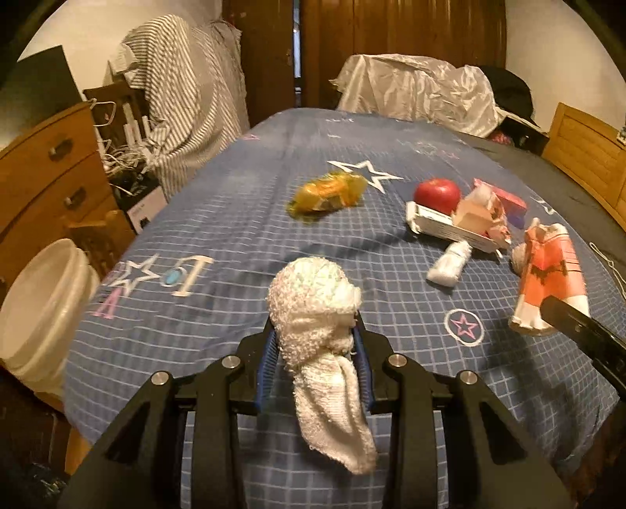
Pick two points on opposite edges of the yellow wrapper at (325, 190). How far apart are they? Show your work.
Physical span ≈ 5.1 cm
Edge pixels: (321, 176), (332, 212)
Span in the image = √((332 - 321)² + (212 - 176)²) = 38 px
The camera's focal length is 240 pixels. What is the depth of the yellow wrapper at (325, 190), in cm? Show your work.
Depth = focal length × physical span / span in the image = 240 × 5.1 / 38 = 32.2 cm
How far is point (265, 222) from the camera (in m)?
0.294
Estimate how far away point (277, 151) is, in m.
0.508
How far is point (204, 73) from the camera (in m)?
1.025
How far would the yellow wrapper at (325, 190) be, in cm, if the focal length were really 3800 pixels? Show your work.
Depth = focal length × physical span / span in the image = 3800 × 5.1 / 38 = 510.0 cm
